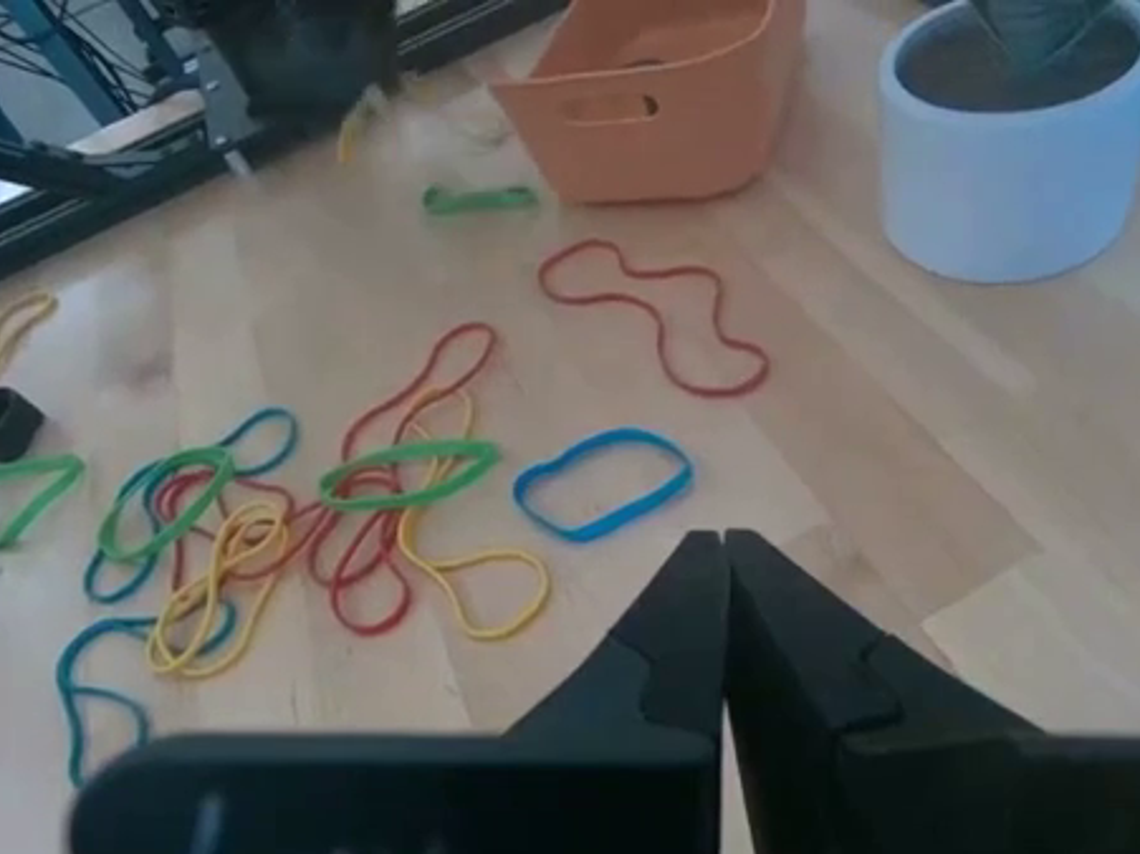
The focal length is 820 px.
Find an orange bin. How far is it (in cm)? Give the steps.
Pixel: (648, 102)
Endpoints: (499, 101), (784, 101)
Apparent size = 784 - 499 = 285 px
Physical size ≈ 13.5 cm
Distance = focal length × physical size / apparent size = 820 × 13.5 / 285 = 38.8 cm
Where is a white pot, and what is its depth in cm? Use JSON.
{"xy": [1007, 185], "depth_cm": 29.9}
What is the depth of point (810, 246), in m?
0.373
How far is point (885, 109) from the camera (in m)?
0.314
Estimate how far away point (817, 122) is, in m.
0.433
